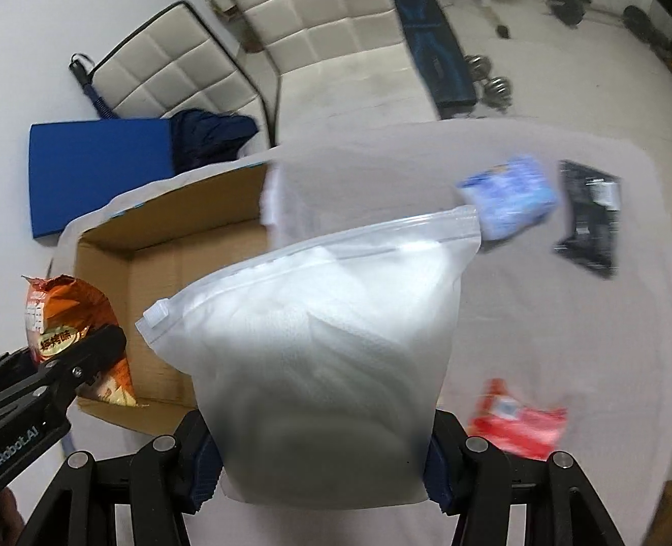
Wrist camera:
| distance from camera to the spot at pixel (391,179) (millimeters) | 328 |
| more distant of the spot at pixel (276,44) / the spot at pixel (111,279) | spot at pixel (276,44) |
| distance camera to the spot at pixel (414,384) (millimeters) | 77 |
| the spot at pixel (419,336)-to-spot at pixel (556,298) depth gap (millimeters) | 188 |
